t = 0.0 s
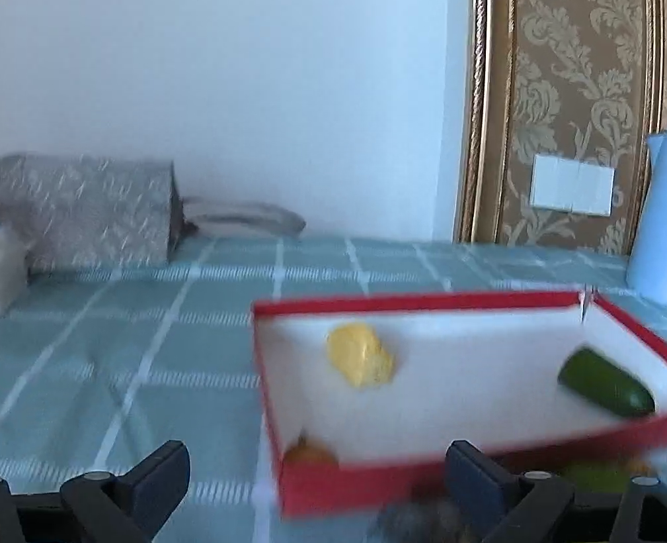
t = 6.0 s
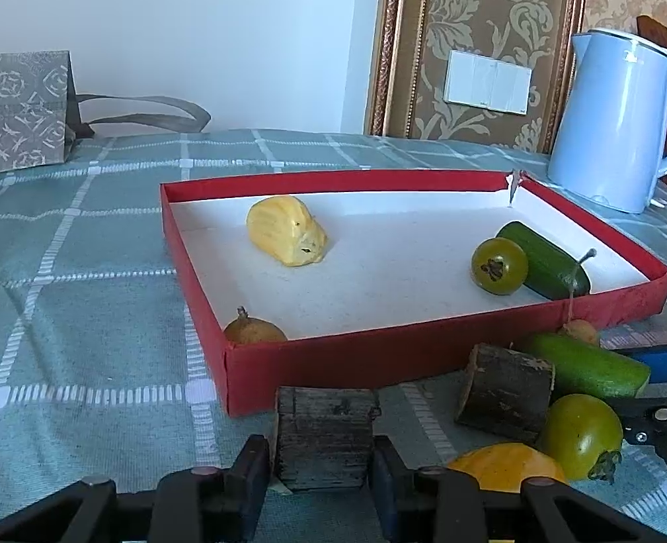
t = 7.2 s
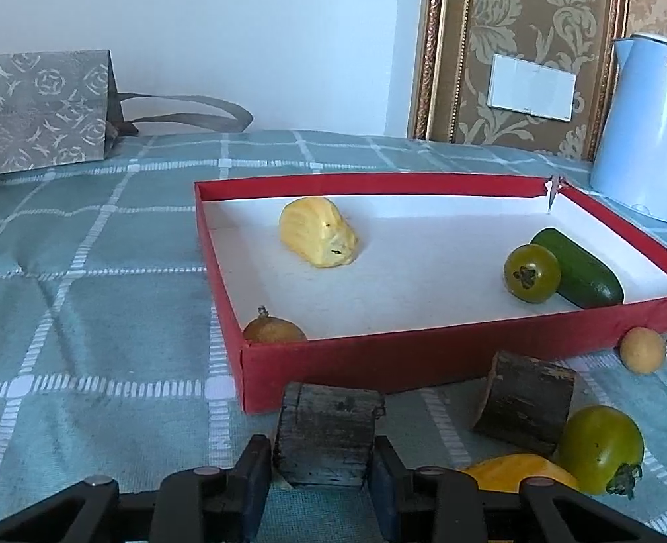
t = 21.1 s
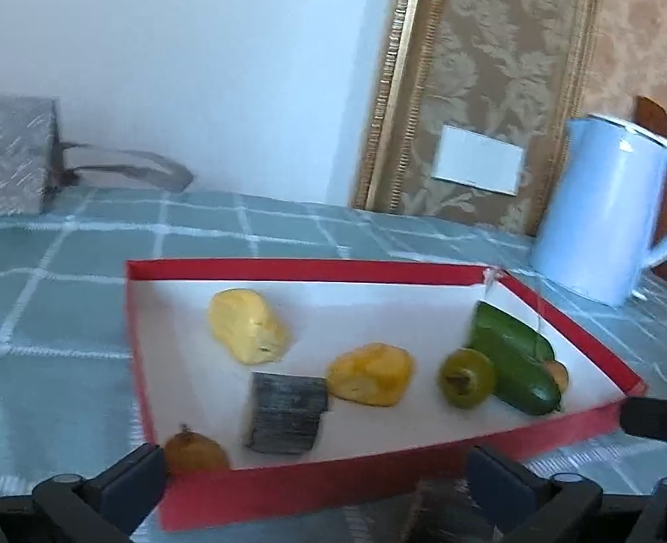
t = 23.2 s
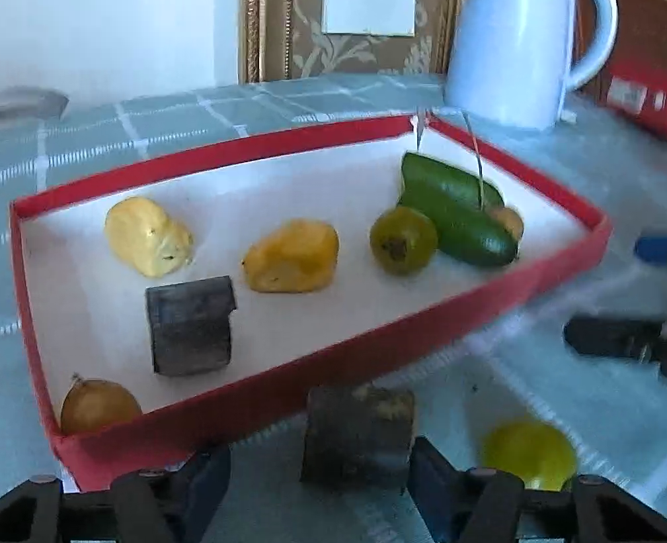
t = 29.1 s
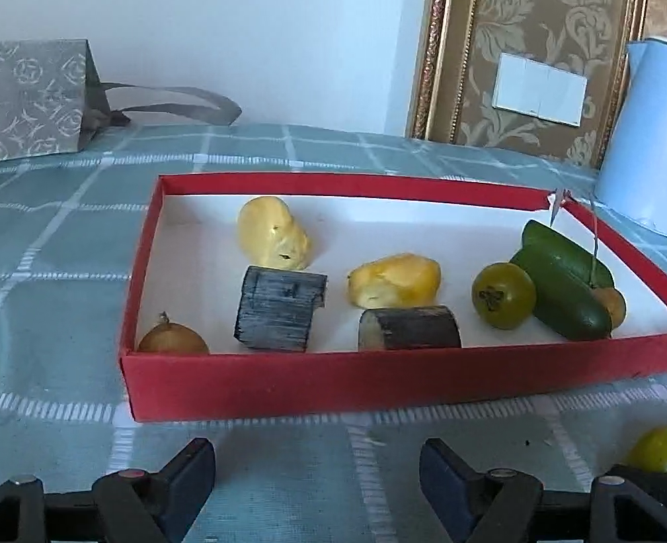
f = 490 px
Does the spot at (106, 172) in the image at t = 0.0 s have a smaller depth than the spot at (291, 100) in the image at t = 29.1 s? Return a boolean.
true

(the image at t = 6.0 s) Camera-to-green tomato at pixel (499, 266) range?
27.9 cm

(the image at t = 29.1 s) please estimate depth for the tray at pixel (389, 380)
18.0 cm

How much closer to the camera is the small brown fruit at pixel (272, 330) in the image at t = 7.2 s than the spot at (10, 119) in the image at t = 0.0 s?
53.8 cm

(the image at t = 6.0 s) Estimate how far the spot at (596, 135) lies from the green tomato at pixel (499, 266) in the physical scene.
41.0 cm

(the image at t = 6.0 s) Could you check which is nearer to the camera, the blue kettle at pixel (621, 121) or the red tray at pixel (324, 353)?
the red tray

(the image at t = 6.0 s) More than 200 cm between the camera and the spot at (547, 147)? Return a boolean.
false

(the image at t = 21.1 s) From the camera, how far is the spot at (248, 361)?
27.1 cm

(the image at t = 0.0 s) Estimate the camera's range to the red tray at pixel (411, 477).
21.0 cm

